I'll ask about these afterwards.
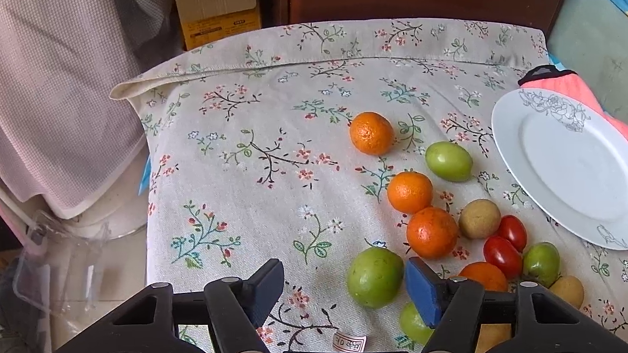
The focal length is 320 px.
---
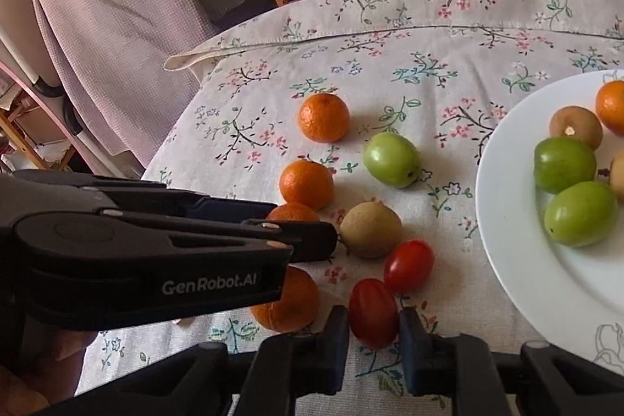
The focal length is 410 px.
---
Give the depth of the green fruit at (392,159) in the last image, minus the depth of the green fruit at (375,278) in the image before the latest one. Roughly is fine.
5 centimetres
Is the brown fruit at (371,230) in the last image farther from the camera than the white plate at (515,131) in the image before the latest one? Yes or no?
No
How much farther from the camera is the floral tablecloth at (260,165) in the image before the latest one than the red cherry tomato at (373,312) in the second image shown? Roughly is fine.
9 centimetres
